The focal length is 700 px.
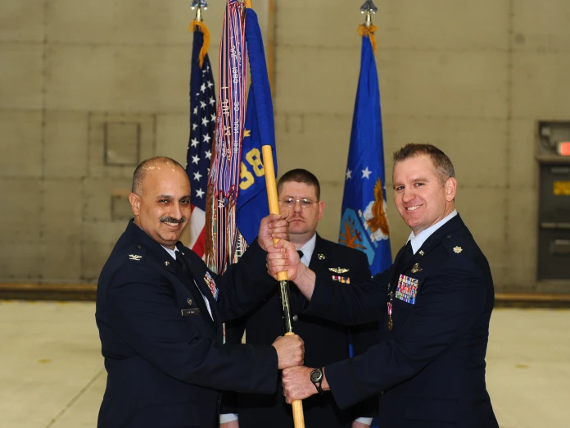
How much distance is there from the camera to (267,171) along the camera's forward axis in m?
2.67

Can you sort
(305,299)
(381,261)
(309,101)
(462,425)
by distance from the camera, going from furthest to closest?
(309,101), (381,261), (305,299), (462,425)

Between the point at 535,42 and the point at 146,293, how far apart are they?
10.3m

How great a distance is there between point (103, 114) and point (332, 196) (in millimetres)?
3765

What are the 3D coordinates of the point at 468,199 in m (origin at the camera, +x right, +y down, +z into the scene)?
(2.81, -0.22, 10.81)

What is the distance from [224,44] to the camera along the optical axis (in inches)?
139

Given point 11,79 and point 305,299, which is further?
point 11,79

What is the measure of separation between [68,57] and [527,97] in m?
7.16

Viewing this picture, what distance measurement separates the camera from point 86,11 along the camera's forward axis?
1090 centimetres

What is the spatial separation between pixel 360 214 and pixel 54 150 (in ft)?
23.7

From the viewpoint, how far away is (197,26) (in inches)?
209

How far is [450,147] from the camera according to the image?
10.8 m

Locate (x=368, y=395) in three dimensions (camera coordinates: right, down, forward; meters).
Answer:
(0.27, 0.59, 2.30)

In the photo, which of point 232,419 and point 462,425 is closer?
point 462,425

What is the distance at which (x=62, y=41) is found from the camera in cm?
1087

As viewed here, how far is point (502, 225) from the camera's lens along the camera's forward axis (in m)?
10.8

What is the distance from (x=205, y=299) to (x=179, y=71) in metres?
8.82

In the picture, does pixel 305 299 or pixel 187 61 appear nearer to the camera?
pixel 305 299

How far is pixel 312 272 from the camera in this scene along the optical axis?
2834 millimetres

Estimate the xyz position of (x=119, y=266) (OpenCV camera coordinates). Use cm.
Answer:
(-52, 16, 220)

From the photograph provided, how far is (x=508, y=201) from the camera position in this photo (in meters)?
10.9

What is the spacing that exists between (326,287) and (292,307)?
0.40m

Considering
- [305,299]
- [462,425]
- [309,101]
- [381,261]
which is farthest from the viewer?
[309,101]
